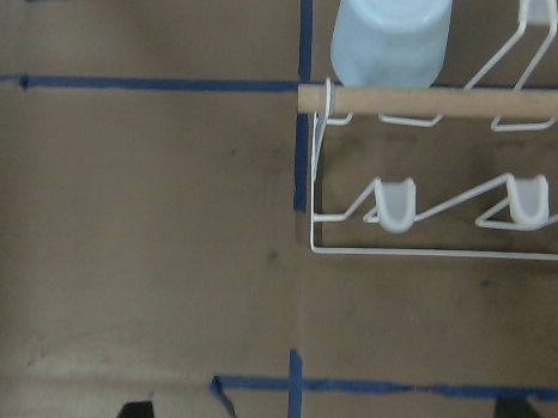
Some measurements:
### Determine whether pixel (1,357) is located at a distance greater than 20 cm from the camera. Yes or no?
yes

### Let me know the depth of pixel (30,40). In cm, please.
47.0 cm

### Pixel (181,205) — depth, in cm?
44.7 cm

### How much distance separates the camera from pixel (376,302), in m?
0.431 m

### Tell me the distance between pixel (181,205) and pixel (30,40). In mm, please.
193 mm

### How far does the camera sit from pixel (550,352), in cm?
42.0 cm

